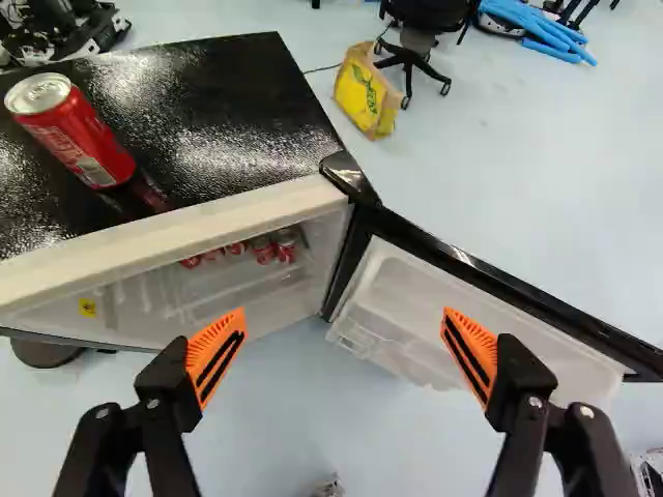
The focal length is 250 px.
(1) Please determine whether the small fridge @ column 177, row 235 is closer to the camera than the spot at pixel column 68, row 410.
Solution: yes
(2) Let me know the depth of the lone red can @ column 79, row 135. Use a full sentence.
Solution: The range from the camera to the lone red can @ column 79, row 135 is 22.6 centimeters.
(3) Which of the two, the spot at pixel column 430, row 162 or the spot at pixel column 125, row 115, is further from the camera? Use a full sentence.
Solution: Given the spot at pixel column 430, row 162 and the spot at pixel column 125, row 115, the farther one from the lens is the spot at pixel column 430, row 162.
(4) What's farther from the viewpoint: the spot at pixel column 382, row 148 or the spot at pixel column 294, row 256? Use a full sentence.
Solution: Measured from the camera, the farther of the spot at pixel column 382, row 148 and the spot at pixel column 294, row 256 is the spot at pixel column 382, row 148.
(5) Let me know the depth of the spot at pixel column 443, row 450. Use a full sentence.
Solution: From the look of it, the spot at pixel column 443, row 450 is 91.3 centimeters from the camera.
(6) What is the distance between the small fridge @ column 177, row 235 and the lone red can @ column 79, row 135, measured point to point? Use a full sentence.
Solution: The small fridge @ column 177, row 235 and the lone red can @ column 79, row 135 are 12.2 centimeters apart.
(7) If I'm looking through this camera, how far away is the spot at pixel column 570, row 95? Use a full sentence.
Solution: From where the picture was taken, the spot at pixel column 570, row 95 is about 208.4 centimeters away.
